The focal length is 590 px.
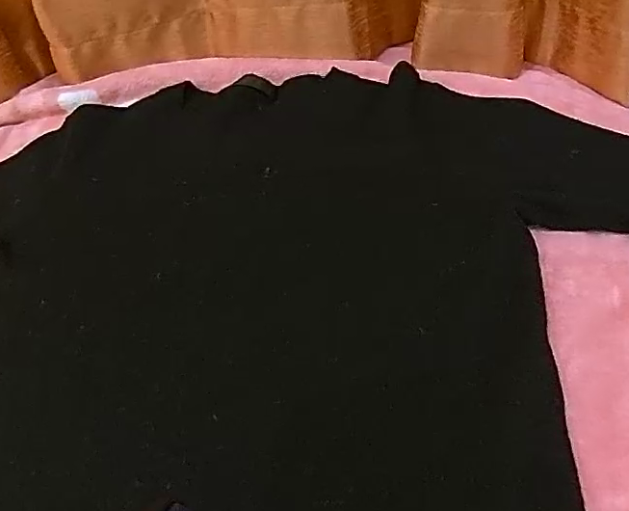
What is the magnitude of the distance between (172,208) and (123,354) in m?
0.117

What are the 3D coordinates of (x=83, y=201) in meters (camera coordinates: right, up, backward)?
(-0.170, 0.042, -0.411)

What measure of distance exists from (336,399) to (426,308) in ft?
0.226

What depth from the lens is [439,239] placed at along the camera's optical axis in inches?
13.08

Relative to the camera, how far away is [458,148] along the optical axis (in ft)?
1.296

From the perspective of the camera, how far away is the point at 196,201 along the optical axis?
389 millimetres

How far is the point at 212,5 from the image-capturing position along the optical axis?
477 millimetres

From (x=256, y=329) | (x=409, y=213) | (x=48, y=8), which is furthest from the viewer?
(x=48, y=8)

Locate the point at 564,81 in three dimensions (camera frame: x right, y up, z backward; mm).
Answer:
(211, 159, -473)

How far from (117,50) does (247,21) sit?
12.1cm

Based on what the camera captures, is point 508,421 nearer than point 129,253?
Yes

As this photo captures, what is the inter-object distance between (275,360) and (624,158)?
269 mm

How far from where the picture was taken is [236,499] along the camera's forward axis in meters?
0.239

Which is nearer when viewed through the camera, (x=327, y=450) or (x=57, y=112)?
(x=327, y=450)

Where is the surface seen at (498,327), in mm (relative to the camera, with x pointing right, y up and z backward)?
(90, -35, -281)

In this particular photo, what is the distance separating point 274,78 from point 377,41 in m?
0.097

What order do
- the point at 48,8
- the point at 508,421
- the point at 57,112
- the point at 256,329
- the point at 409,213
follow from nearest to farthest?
the point at 508,421 < the point at 256,329 < the point at 409,213 < the point at 48,8 < the point at 57,112

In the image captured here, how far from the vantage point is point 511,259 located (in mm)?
312

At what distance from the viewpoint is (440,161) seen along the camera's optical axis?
38.6 centimetres

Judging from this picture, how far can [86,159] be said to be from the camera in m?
0.448

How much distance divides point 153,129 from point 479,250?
28.1cm

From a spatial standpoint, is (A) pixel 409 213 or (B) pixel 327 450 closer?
(B) pixel 327 450

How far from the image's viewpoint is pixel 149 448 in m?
0.262
